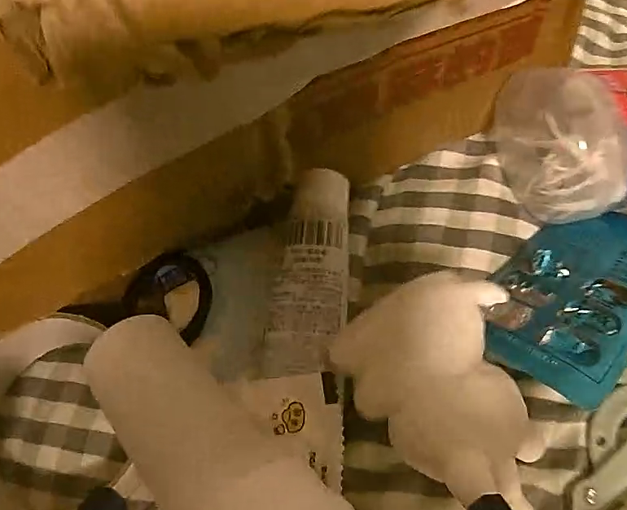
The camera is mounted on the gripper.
Say how far the spot at <91, 10> is from the spot at <312, 353>.
[1] 230 millimetres [2] 79 millimetres [3] 161 millimetres [4] 112 millimetres
4
Say which is more distant from the camera: the spot at <59, 116> or the spot at <91, 10>.
[1] the spot at <59, 116> [2] the spot at <91, 10>
1
What is the depth value of the spot at <377, 168>?
[1] 507 millimetres [2] 319 millimetres [3] 200 millimetres
3
please estimate depth for the spot at <312, 353>
[1] 150 millimetres [2] 272 millimetres
1
How far are the spot at <611, 425> and the spot at <377, 168> from each other?
[1] 131 millimetres [2] 76 millimetres
1
